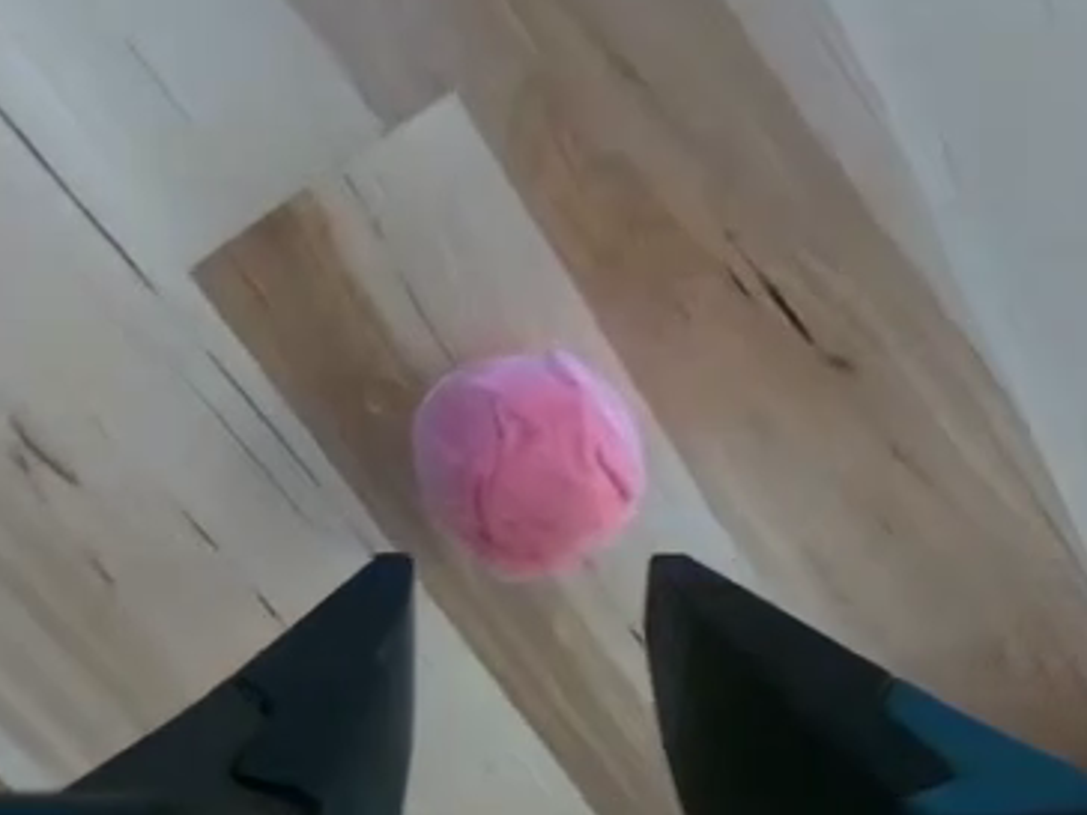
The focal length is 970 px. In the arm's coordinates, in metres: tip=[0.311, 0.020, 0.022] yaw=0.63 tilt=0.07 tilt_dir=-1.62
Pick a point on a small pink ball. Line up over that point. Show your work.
Small pink ball: at (530, 467)
Going straight down, the gripper lands at: (547, 539)
Gap right in the image ≈ -0.003 m
Gap up in the image ≈ 0.010 m
Image right, in the arm's axes = (cos(yaw), sin(yaw)) = (cos(0.63), sin(0.63)) = (0.808, 0.589)
Image up, in the arm's axes = (-sin(yaw), cos(yaw)) = (-0.589, 0.808)
Move = gap right × image right + gap up × image up = -0.003 × (0.808, 0.589) + 0.010 × (-0.589, 0.808) = (-0.008, 0.006) m
Goal = tip + move = (0.311, 0.020) + (-0.008, 0.006) = (0.303, 0.026) m
Length of the move = √((-0.008)² + 0.006²) = 0.010 m
Lined up already (within 0.02 m)? 0.010 < 0.02, so yes
